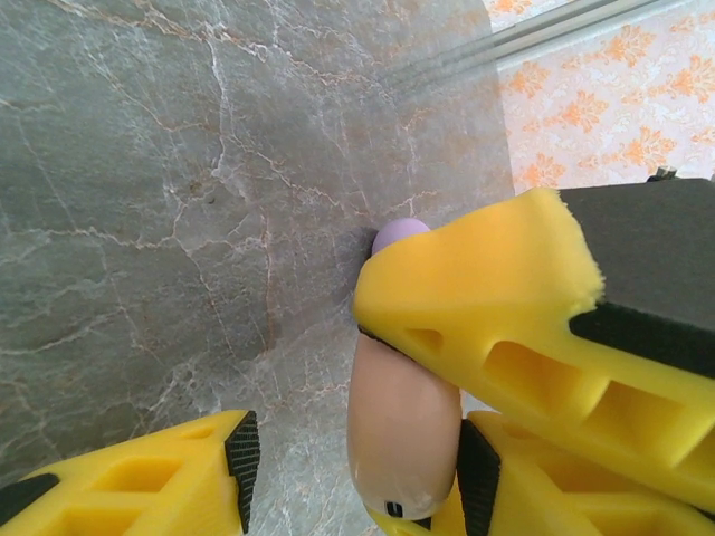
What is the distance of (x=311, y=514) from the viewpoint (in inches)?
5.26

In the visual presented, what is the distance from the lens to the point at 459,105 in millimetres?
370

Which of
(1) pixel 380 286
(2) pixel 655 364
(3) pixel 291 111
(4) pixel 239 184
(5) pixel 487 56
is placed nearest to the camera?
(2) pixel 655 364

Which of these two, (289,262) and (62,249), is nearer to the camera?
(62,249)

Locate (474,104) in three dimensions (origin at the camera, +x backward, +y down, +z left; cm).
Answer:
(-42.0, -15.8, -11.7)

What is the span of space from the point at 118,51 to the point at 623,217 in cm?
10.8

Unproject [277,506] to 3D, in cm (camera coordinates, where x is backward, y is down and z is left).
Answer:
(-12.2, 6.6, 2.1)

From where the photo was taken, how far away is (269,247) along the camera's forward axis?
0.441 feet

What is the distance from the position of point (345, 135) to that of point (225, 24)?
68mm

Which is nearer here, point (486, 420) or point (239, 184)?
point (486, 420)

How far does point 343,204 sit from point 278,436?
0.299 feet

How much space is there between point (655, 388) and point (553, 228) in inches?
0.99

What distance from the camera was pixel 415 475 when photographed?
7.6 cm

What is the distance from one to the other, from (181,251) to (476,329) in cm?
7.5

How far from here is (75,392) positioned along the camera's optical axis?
0.081 m

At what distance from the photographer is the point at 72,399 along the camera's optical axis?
0.263 ft

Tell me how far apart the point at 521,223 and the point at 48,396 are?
0.282 ft

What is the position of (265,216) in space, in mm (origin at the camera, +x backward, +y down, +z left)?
(-134, -16, 26)

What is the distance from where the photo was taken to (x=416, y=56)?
0.286m

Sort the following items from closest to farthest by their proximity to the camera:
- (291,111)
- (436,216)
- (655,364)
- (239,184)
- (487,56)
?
(655,364) < (239,184) < (291,111) < (436,216) < (487,56)

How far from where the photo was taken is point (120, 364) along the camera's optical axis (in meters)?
0.089

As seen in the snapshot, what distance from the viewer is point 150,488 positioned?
6.9 centimetres

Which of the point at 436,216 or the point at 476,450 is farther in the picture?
the point at 436,216
